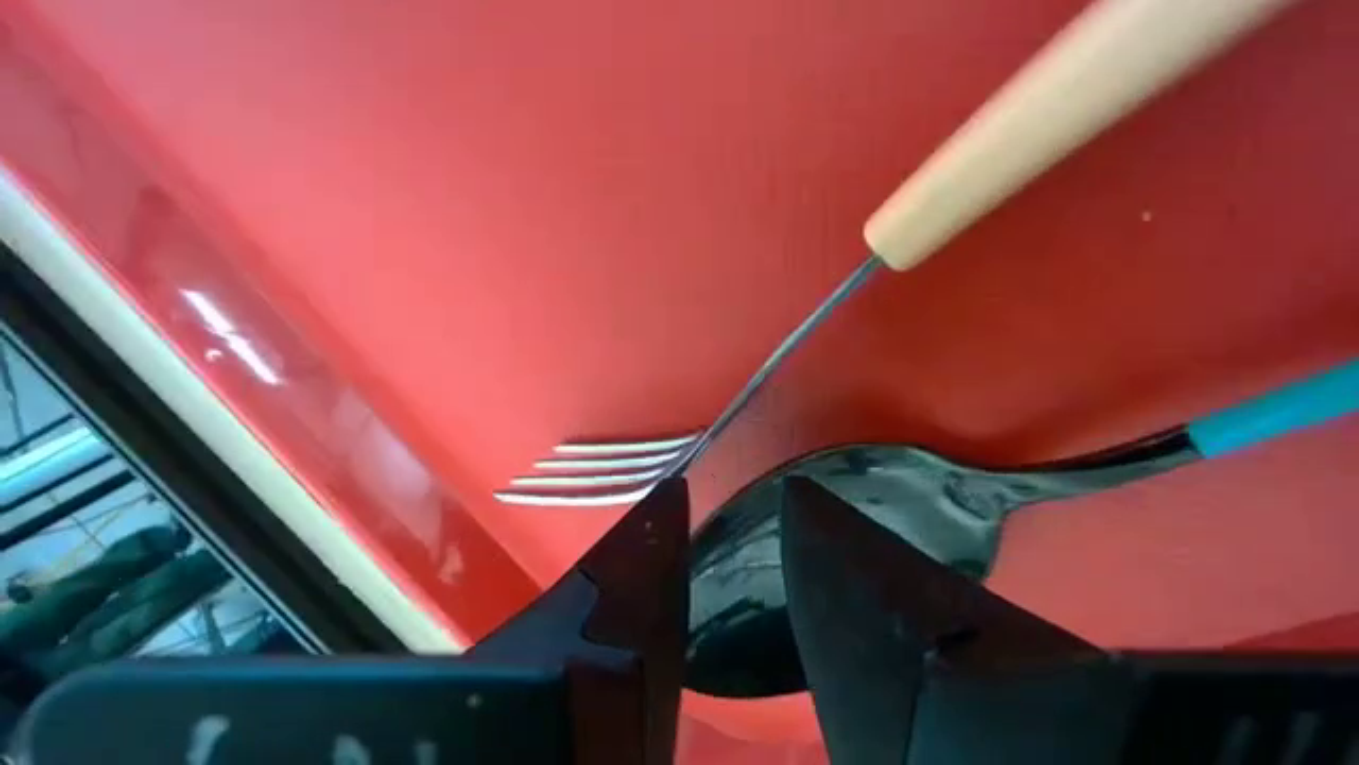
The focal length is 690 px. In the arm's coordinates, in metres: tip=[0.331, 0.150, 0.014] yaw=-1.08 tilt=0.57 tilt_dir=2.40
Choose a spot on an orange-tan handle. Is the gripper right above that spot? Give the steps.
Orange-tan handle: at (1069, 103)
Spot straight below the gripper: (756, 500)
Error right in the image: about 0.031 m
Error up in the image: about 0.062 m
Image right, in the arm's axes = (cos(yaw), sin(yaw)) = (cos(-1.08), sin(-1.08)) = (0.471, -0.882)
Image up, in the arm's axes = (-sin(yaw), cos(yaw)) = (0.882, 0.471)
Move = error right * image right + error up * image up = 0.031 * (0.471, -0.882) + 0.062 * (0.882, 0.471) = (0.069, 0.002) m
Goal = tip + move = (0.331, 0.150) + (0.069, 0.002) = (0.400, 0.152) m
Length of the move = sqrt(0.069^2 + 0.002^2) = 0.069 m
Lined up (within 0.02 m)? 0.069 >= 0.02, so no
